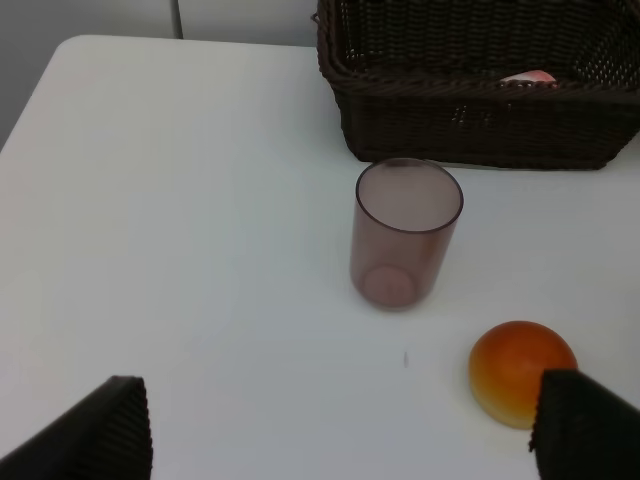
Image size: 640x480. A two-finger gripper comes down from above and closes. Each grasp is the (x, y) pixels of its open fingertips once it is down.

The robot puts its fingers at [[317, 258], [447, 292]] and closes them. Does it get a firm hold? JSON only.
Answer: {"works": false, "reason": "slips"}

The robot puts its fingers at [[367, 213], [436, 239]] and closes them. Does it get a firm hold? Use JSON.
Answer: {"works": false, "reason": "too_narrow"}

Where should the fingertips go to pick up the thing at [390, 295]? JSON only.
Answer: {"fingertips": [[339, 208], [468, 236]]}

